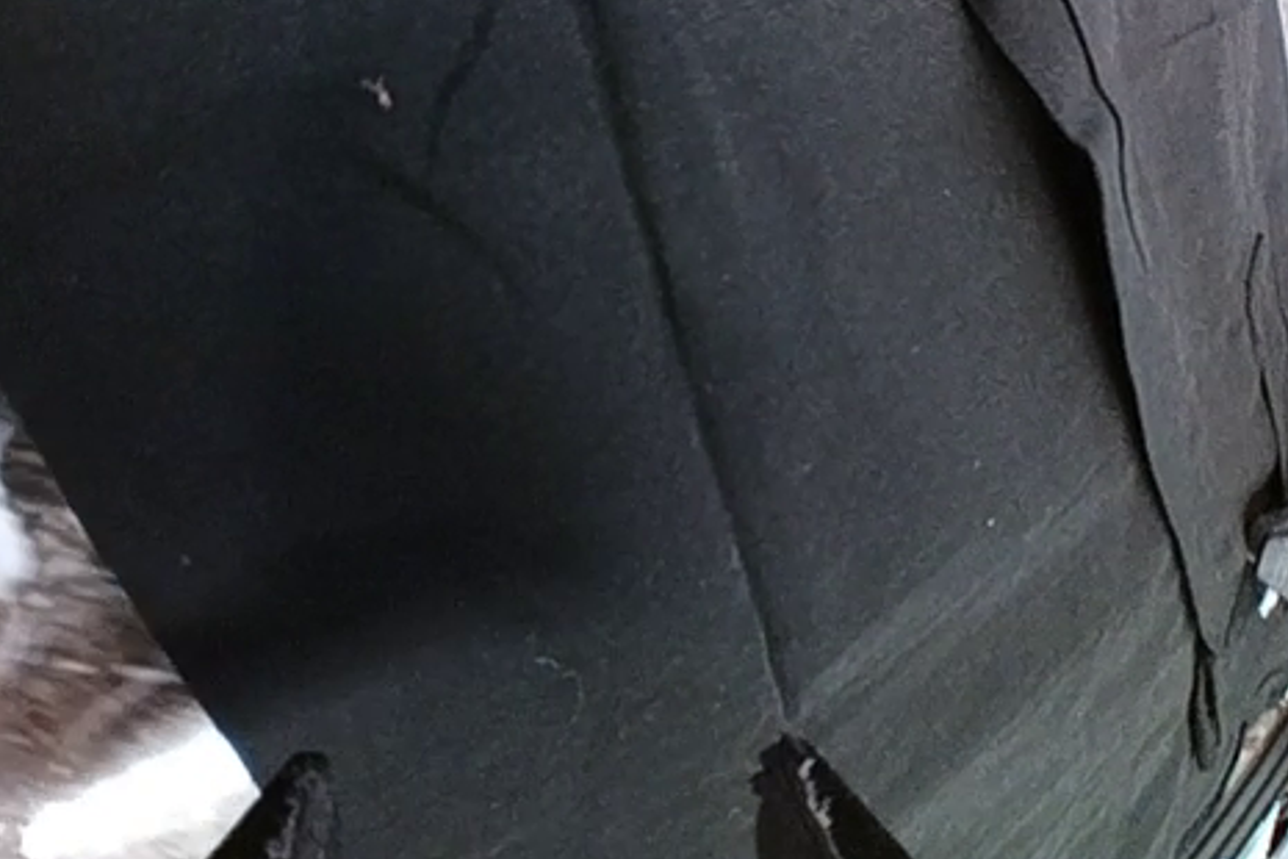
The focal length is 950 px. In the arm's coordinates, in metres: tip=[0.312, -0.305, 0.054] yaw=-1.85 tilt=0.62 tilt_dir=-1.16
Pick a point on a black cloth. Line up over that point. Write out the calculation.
Black cloth: pixel (583, 153)
Going straight down, the gripper lands at: (436, 683)
Error right in the image ≈ 0.024 m
Error up in the image ≈ 0.071 m
Image right, in the arm's axes = (cos(yaw), sin(yaw)) = (cos(-1.85), sin(-1.85)) = (-0.276, -0.961)
Image up, in the arm's axes = (-sin(yaw), cos(yaw)) = (0.961, -0.276)
Move = error right * image right + error up * image up = 0.024 * (-0.276, -0.961) + 0.071 * (0.961, -0.276) = (0.062, -0.043) m
Goal = tip + move = (0.312, -0.305) + (0.062, -0.043) = (0.374, -0.348) m
Distance to move = sqrt(0.062^2 + (-0.043)^2) = 0.075 m
Already lined up (within 0.02 m)? 0.075 >= 0.02, so no
